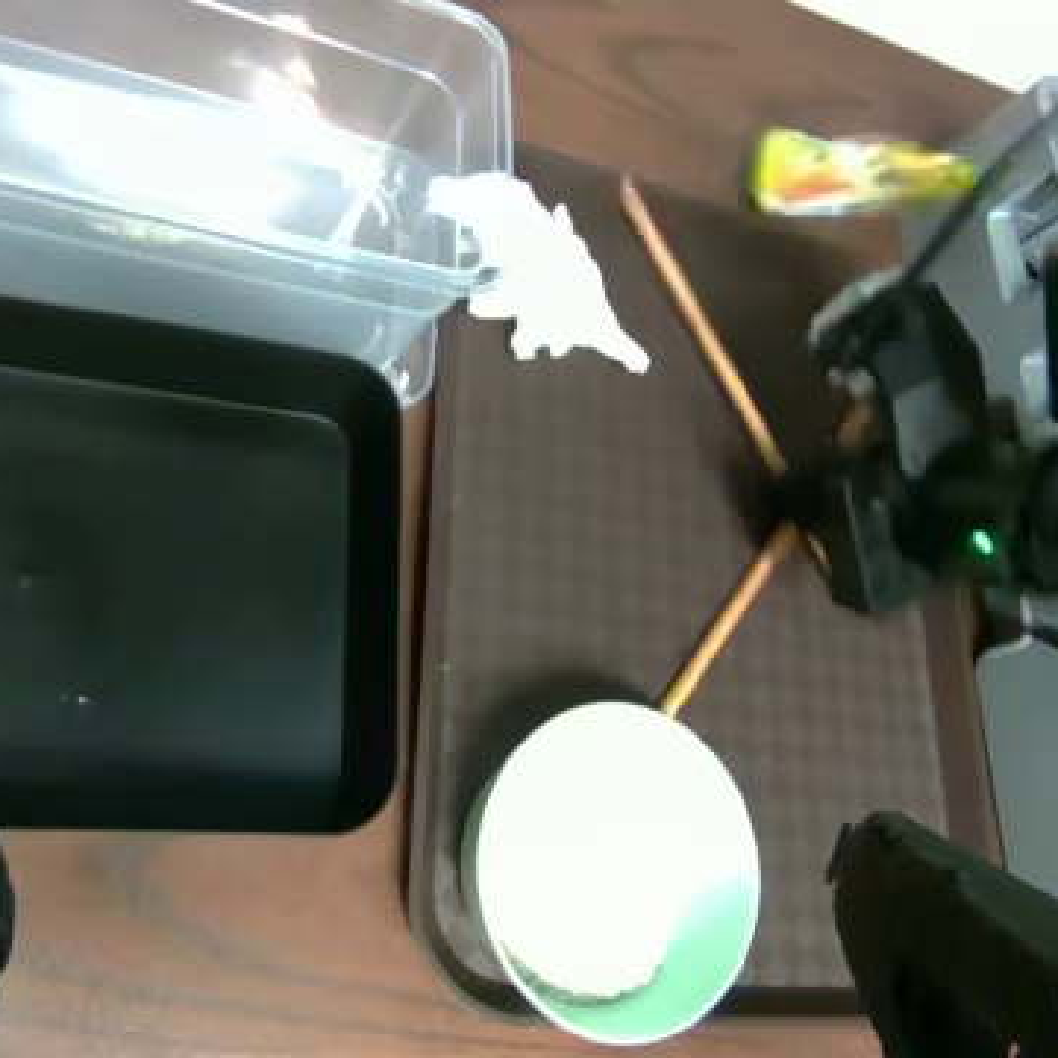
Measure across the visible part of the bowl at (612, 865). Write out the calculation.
Physical size ≈ 11.3 cm
Opposite edges: (500, 962), (736, 785)
Size in pixels = √((736 − 500)² + (962 − 785)²) = 295 px
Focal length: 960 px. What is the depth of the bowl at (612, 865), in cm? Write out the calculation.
Distance = focal length × physical size / size in pixels = 960 × 11.3 / 295 = 36.8 cm
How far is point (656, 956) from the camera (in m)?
0.38
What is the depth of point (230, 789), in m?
0.36
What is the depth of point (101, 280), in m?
0.34
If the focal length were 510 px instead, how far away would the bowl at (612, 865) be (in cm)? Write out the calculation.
Distance = focal length × physical size / size in pixels = 510 × 11.3 / 295 = 19.5 cm
